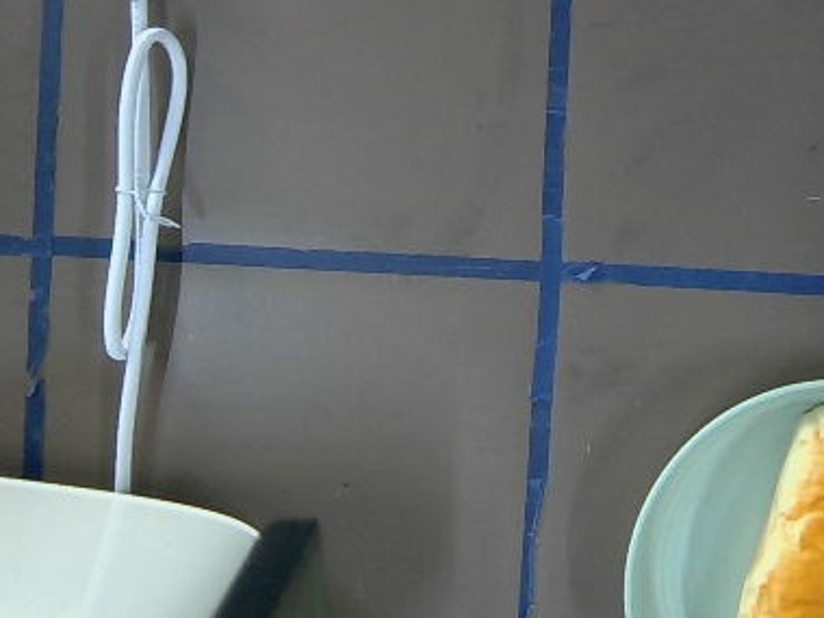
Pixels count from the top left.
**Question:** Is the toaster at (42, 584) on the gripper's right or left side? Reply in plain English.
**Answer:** In the photo, the toaster at (42, 584) is found to the left of the gripper.

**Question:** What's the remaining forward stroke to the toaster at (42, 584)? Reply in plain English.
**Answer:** The approach depth from the fingertips to the toaster at (42, 584) is about 9.9 in.

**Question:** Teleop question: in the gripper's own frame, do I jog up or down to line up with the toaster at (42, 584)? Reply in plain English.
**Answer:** In the tool frame, the vertical direction toward the toaster at (42, 584) is down.

